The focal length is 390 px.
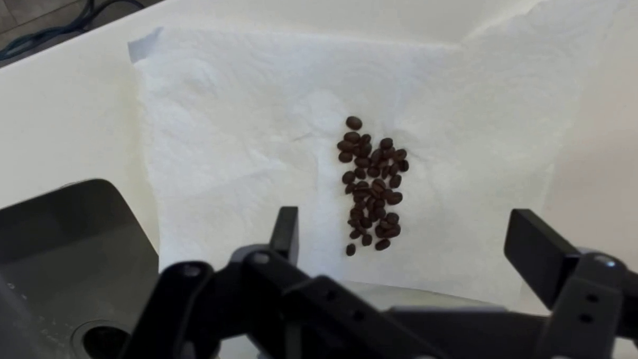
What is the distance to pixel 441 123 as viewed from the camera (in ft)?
0.825

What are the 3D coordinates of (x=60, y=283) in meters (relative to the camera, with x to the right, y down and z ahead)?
(-0.347, 0.140, 0.529)

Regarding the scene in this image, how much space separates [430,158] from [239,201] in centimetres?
13.9

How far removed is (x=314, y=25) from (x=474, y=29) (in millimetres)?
95

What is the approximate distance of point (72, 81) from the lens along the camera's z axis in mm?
259

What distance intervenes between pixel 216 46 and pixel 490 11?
166 mm

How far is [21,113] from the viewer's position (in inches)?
10.58

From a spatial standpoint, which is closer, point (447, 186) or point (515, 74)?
point (515, 74)

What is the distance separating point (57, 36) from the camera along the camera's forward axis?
3.554 ft

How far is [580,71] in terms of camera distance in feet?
0.772

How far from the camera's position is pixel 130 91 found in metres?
0.259

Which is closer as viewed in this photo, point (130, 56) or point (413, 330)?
point (413, 330)

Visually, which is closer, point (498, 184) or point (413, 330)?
point (413, 330)

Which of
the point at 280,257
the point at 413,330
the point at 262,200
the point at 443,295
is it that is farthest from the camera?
the point at 443,295

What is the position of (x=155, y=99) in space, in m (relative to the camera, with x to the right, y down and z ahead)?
(-0.108, -0.053, 0.260)

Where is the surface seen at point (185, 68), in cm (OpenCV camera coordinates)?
(-8.5, -7.1, 25.1)

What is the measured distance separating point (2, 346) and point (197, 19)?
637mm

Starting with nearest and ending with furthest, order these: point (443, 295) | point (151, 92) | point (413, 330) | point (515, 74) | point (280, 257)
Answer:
point (413, 330)
point (280, 257)
point (515, 74)
point (151, 92)
point (443, 295)

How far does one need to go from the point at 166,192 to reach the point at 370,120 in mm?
156

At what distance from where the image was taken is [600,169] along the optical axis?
25.9 centimetres

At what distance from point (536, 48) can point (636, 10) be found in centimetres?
5.7

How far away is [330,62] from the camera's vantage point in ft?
0.795

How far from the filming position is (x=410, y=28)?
232mm
